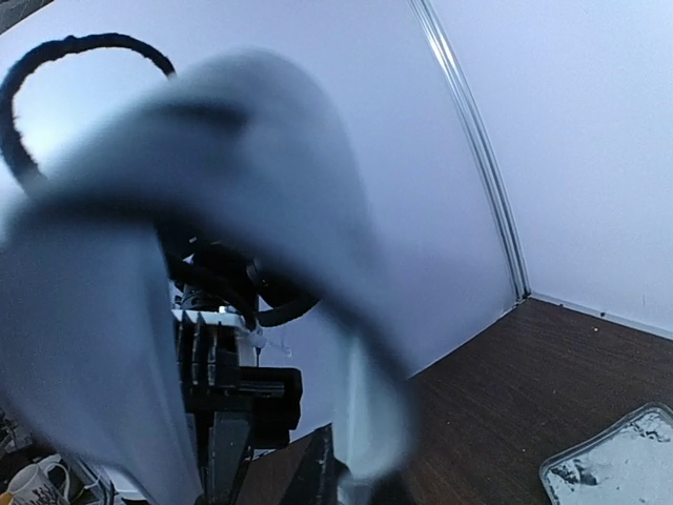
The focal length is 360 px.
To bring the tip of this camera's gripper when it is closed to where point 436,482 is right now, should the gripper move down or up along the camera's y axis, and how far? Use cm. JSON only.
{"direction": "down", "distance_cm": 24.1}

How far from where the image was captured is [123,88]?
1.556ft

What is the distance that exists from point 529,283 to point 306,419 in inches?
21.65

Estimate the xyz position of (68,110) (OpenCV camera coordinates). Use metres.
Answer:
(-0.463, -0.235, 0.451)

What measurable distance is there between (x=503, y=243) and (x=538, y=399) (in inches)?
14.77

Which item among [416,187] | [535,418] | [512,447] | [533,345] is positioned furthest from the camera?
[416,187]

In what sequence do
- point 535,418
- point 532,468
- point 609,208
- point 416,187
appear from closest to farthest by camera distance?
point 532,468 < point 535,418 < point 609,208 < point 416,187

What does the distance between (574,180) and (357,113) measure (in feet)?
1.298

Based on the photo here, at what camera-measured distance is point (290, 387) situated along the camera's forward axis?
0.182 m

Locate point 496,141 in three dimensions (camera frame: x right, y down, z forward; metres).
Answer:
(0.307, -0.213, 0.639)

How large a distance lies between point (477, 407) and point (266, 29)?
0.708 meters

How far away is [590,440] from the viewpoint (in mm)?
311

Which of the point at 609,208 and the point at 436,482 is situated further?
the point at 609,208

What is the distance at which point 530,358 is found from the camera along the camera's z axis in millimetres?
520

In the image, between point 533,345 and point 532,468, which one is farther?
point 533,345

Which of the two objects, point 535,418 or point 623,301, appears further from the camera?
point 623,301

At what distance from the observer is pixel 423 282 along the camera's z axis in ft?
2.197

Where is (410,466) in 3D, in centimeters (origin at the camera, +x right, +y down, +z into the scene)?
(9.5, 29.7, 42.0)

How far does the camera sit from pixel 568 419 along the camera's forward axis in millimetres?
368

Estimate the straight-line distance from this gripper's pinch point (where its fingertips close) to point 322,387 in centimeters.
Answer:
57.8

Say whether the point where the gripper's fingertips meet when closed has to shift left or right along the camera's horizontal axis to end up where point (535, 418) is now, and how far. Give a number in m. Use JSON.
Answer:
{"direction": "right", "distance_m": 0.263}

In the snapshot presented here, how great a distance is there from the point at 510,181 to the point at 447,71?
25.7 centimetres

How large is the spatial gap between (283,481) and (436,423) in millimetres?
494

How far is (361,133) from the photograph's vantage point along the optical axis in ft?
1.986

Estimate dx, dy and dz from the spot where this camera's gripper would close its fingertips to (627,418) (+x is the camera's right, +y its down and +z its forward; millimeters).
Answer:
(352, 154, 215)

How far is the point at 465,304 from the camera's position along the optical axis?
70.4cm

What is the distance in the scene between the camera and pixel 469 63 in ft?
1.979
